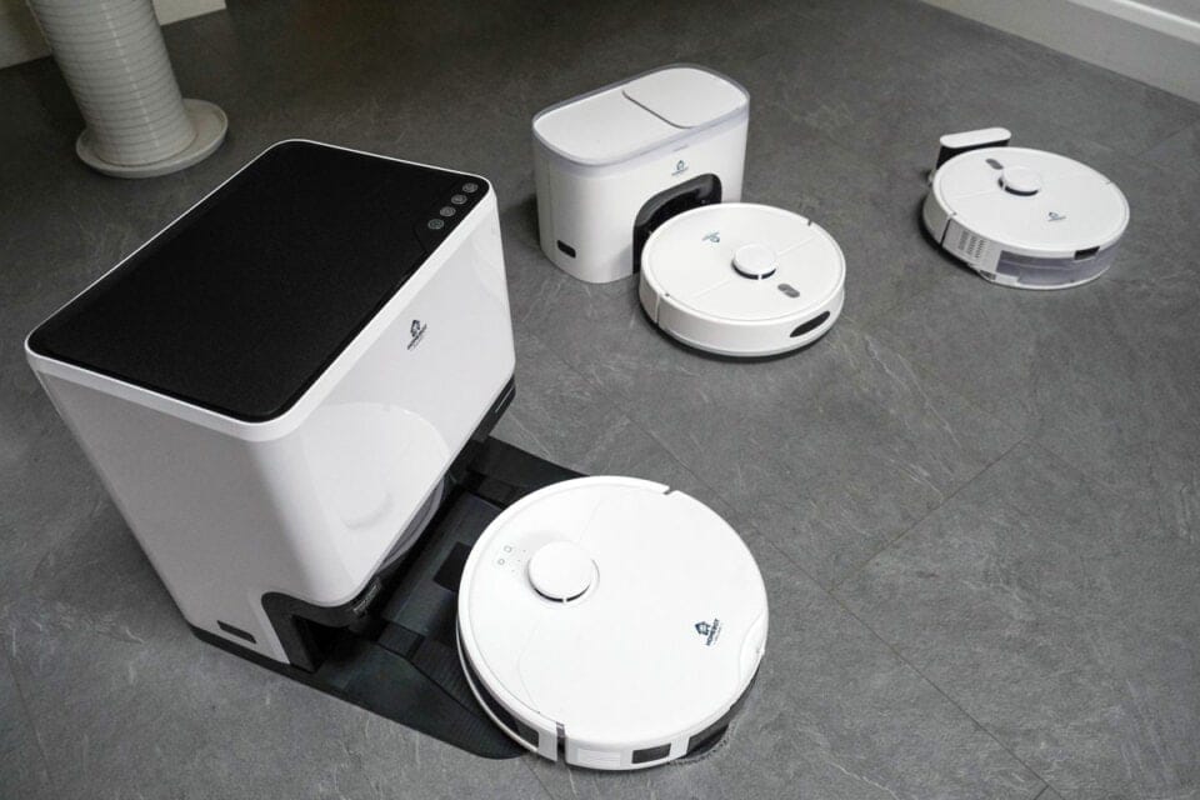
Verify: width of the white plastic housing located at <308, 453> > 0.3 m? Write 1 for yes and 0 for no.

1

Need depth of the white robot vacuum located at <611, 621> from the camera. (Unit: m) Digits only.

1.57

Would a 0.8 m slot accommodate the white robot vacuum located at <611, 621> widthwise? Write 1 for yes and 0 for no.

1

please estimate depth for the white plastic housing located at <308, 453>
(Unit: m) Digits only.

1.31

